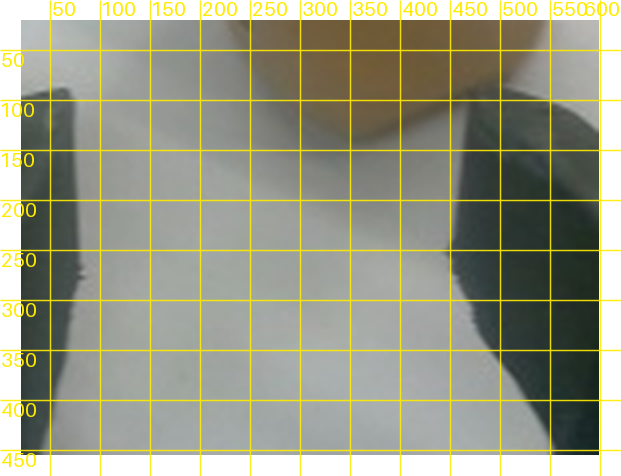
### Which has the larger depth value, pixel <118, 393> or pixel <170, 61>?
pixel <170, 61>

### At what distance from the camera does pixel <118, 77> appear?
21.5 centimeters

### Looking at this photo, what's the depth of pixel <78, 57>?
22.0 centimeters

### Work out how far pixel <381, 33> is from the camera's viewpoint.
16.4 centimeters

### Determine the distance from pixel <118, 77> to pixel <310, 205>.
6.5 centimeters

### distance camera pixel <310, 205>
18.7 centimeters

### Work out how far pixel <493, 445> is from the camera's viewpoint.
15.6 centimeters

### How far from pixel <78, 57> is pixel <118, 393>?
9.6 centimeters

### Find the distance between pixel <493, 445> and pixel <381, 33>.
7.6 centimeters

